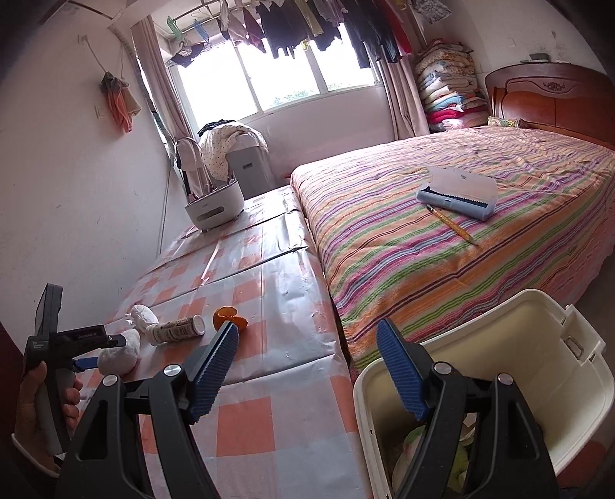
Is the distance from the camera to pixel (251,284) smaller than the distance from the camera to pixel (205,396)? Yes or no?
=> no
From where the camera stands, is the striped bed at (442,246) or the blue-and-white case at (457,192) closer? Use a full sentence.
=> Comparing the striped bed at (442,246) and the blue-and-white case at (457,192), the smaller distance from the camera belongs to the striped bed.
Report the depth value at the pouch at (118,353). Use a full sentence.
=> The estimated depth of the pouch at (118,353) from the camera is 24.3 centimetres.
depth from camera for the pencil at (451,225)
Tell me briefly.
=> The pencil at (451,225) is at a depth of 30.7 centimetres.
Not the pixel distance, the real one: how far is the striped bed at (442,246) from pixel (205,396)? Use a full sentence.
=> The straight-line distance between the striped bed at (442,246) and pixel (205,396) is 31.3 centimetres.
